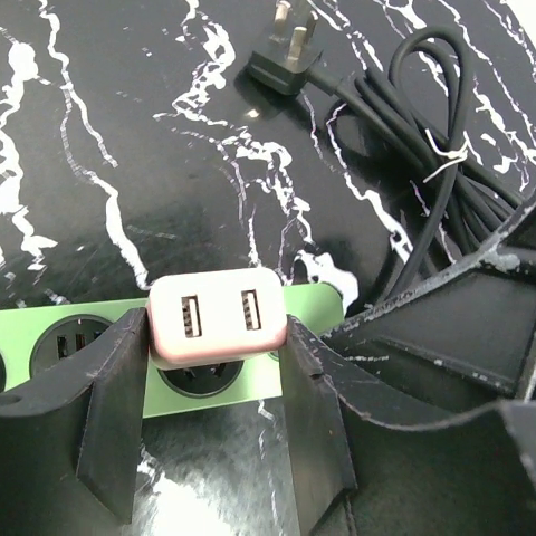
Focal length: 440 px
1. Sorting detections by x descending, would the long green power strip at (13,329) come after or before an object sitting exactly at the image centre? Answer in JSON.
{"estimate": "after"}
2. For a person standing opposite the camera and facing it, which side of the long green power strip at (13,329) is the pink plug at (210,317) on from their point of view, right or left? Answer in JSON.
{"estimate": "left"}
